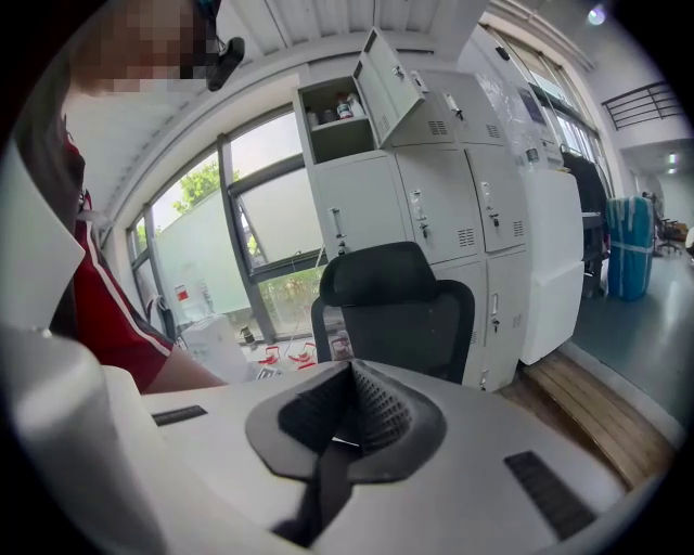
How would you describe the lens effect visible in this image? Wide-angle fisheye distortion with dark corners.
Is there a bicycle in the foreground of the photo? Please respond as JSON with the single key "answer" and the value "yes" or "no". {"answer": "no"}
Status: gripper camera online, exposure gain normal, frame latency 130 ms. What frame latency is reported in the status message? The reported frame latency is 130 ms.
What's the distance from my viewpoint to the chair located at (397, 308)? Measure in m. About 0.48 meters.
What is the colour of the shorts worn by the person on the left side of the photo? The shorts are red with white stripes.
